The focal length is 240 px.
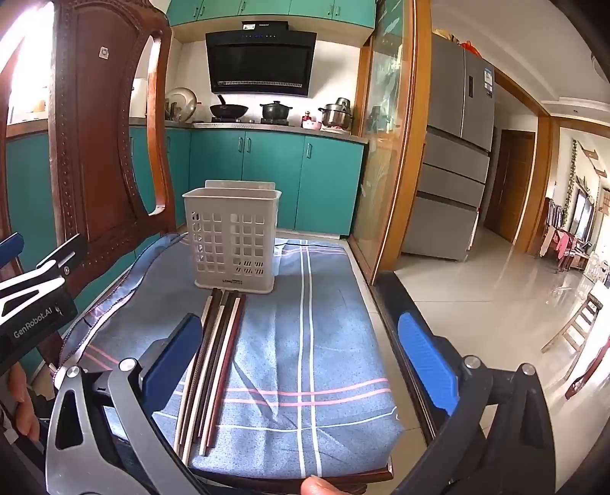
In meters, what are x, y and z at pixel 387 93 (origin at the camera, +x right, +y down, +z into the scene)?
(0.535, -0.965, 1.166)

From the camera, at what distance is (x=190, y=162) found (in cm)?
152.3

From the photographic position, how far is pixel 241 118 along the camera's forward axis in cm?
175.0

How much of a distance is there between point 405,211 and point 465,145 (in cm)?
84.0

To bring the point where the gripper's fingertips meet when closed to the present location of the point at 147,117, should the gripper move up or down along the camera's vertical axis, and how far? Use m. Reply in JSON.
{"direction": "up", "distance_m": 0.308}

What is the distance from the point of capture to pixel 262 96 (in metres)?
1.755

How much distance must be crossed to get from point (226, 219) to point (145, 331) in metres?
0.196

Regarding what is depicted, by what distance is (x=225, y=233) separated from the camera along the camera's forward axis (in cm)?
33.1

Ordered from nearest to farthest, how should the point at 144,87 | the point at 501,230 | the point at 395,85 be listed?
1. the point at 144,87
2. the point at 395,85
3. the point at 501,230

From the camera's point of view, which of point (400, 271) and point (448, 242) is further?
point (448, 242)

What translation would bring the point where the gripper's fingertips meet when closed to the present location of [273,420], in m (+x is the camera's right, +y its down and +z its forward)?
(-0.027, 0.125, 0.046)

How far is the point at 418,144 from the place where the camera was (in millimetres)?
1103

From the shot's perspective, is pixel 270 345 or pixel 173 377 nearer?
pixel 173 377

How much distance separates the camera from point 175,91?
134.0cm

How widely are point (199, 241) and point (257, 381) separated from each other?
0.221 metres

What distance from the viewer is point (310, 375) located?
232 mm

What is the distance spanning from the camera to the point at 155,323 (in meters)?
0.266

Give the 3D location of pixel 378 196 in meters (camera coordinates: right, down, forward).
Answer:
(0.437, -0.294, 1.266)

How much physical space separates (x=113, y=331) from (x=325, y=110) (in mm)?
2028

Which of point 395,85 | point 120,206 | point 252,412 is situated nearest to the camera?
point 252,412

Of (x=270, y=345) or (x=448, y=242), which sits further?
(x=448, y=242)

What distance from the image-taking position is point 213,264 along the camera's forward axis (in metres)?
0.354

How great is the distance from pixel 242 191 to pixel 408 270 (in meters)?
1.418

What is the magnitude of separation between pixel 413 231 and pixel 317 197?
0.755 m

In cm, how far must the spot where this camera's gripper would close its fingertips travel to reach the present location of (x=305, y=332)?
18.5

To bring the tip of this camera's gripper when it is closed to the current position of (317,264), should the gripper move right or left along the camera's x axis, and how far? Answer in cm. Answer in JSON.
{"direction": "right", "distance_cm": 3.0}

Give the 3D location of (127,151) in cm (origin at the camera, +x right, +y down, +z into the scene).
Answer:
(-30.1, -16.7, 29.7)
